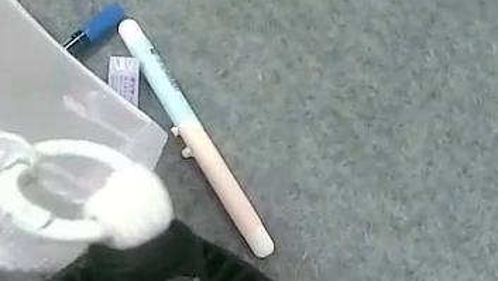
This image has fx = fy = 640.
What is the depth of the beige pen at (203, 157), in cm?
32.8
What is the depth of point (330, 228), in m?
0.341
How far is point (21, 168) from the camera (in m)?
0.114
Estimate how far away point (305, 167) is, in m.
0.346
